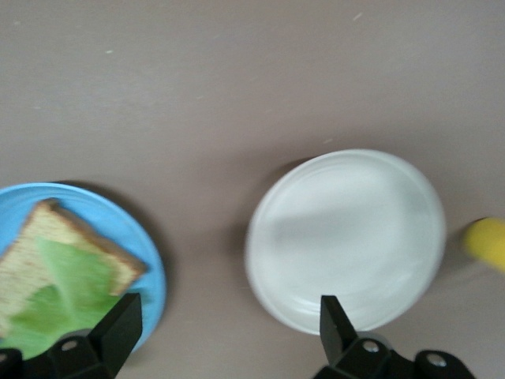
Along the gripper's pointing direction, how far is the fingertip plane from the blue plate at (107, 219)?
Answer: About 5.1 inches.
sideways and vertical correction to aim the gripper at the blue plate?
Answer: Left by 5.0 inches, up by 0.7 inches.
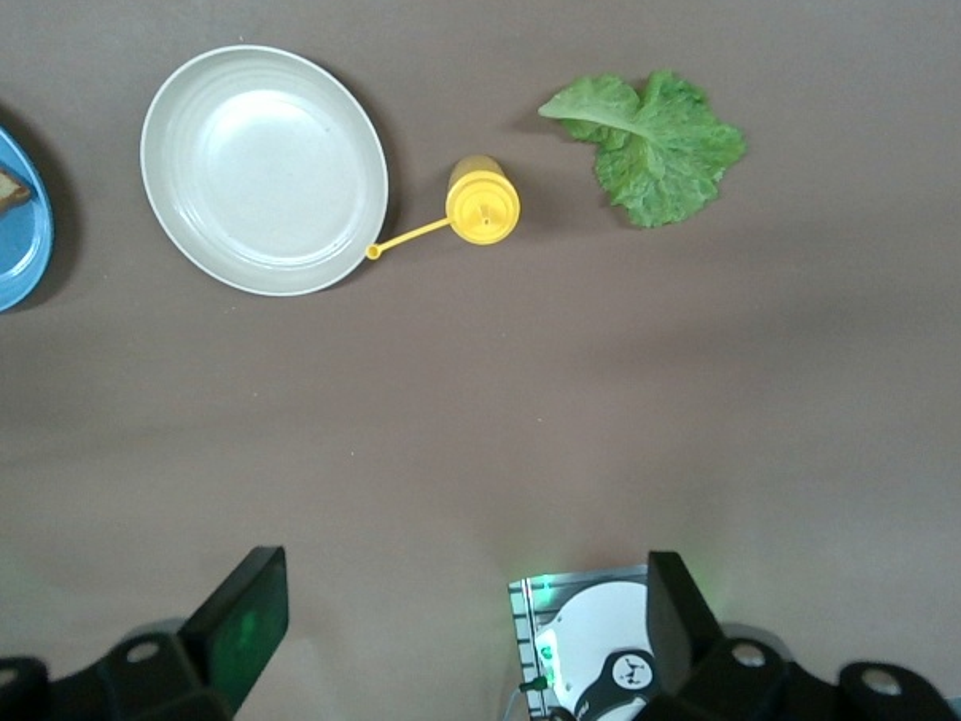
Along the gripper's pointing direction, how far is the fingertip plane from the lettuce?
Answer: About 14.2 inches.
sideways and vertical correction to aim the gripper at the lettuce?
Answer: Right by 5.5 inches, up by 6.9 inches.
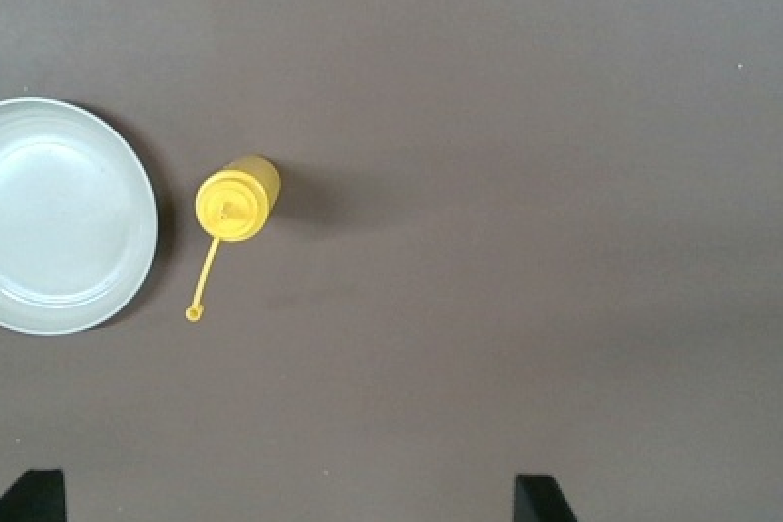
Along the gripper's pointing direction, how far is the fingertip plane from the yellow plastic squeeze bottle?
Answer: About 13.1 inches.
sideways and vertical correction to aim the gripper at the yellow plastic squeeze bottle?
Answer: Left by 2.2 inches, up by 1.2 inches.
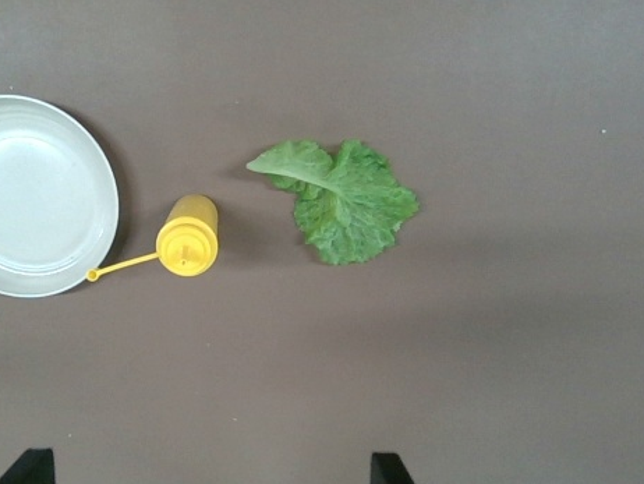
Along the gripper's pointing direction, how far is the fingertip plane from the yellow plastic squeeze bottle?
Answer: About 10.0 inches.
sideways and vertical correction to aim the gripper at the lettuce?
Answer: Right by 4.4 inches, up by 2.9 inches.
